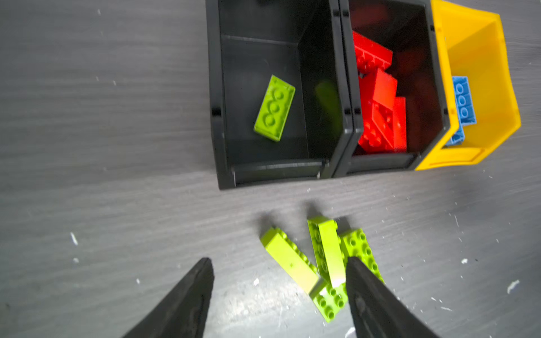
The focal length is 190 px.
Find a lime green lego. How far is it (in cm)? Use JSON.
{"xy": [273, 110], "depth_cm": 22.0}
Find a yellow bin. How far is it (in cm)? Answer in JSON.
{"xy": [472, 52], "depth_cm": 26.6}
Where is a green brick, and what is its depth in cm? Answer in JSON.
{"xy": [356, 248], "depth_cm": 21.8}
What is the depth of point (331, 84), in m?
0.182
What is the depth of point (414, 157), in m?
0.227
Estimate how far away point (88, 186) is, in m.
0.182
